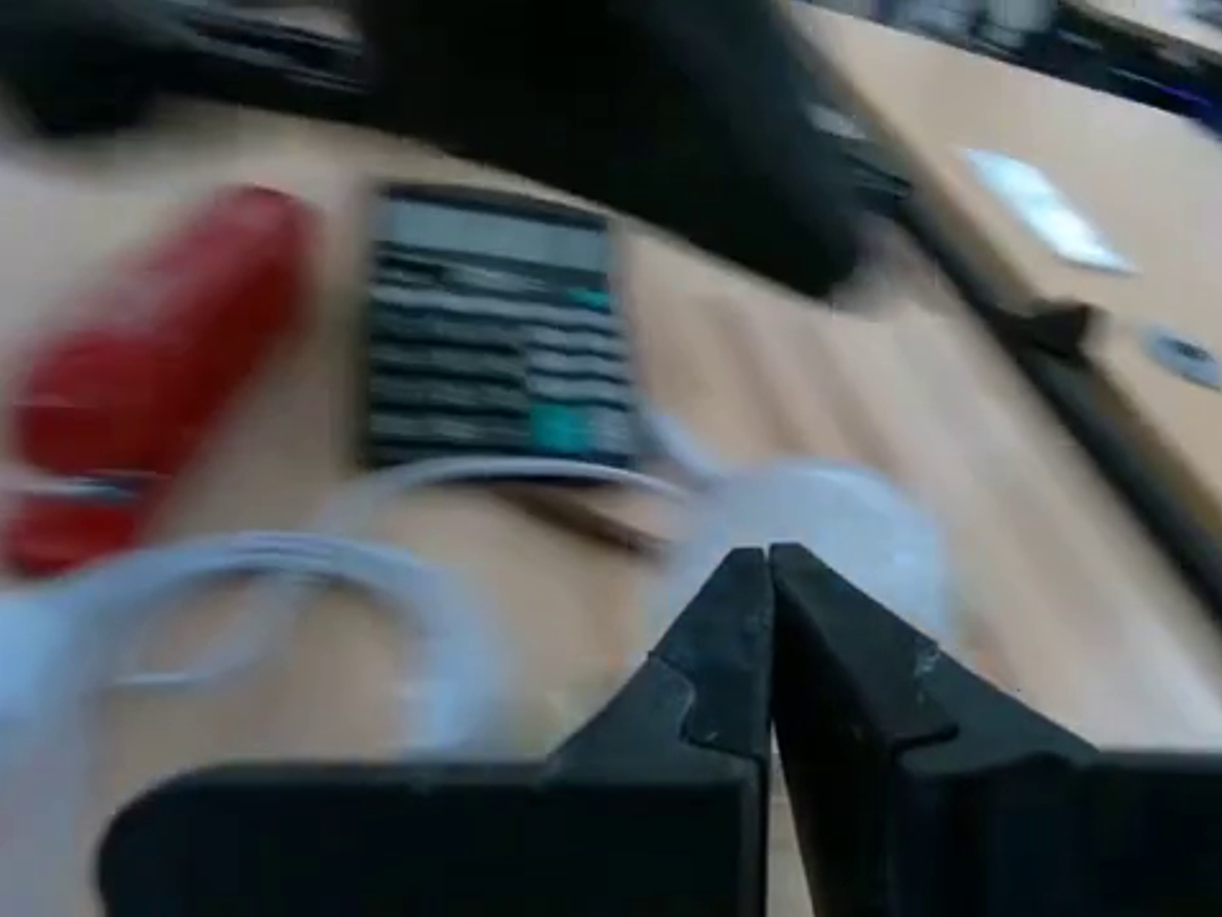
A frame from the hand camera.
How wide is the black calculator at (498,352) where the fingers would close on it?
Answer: Around 11.1 cm
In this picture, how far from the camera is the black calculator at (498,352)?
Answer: Around 35.2 cm
